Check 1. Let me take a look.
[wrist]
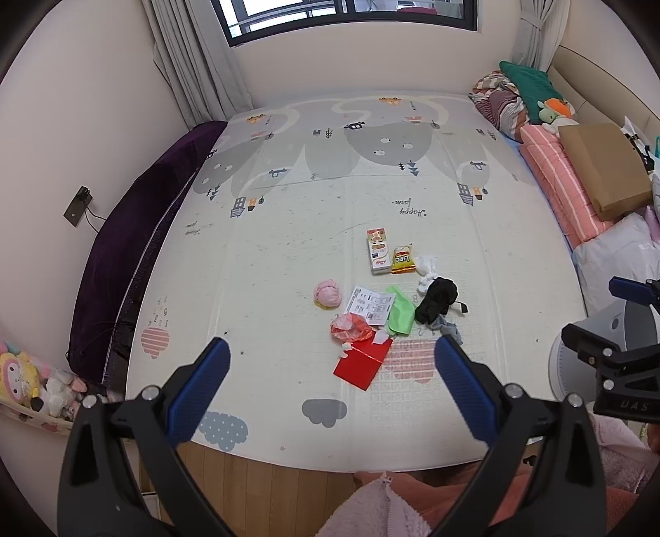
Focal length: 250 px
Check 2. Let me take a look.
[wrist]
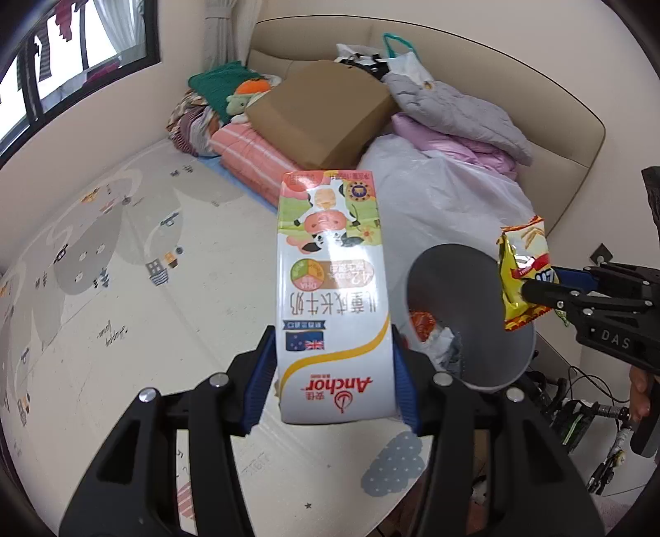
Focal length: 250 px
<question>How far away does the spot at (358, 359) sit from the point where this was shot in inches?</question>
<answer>3.7</answer>
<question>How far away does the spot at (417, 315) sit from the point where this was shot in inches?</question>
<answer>20.6</answer>
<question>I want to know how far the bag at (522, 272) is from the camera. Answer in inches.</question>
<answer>6.0</answer>
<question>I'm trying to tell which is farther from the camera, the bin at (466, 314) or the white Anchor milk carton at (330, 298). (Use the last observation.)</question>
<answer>bin</answer>
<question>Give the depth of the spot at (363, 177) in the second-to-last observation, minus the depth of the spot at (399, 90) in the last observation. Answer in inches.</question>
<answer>16.7</answer>
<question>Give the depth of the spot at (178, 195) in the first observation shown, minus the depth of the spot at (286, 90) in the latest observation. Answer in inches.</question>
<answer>15.7</answer>
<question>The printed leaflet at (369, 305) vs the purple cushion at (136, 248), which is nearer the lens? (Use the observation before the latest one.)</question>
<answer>printed leaflet</answer>
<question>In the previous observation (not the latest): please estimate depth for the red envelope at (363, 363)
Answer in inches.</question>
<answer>21.0</answer>
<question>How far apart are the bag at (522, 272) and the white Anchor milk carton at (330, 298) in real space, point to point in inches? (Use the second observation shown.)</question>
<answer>6.0</answer>
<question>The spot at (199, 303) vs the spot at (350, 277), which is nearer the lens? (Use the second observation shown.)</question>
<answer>spot at (350, 277)</answer>
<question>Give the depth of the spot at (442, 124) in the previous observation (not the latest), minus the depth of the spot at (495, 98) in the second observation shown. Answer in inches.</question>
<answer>20.0</answer>
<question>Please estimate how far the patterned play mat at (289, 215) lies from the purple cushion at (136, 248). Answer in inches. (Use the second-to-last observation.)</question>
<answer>25.9</answer>
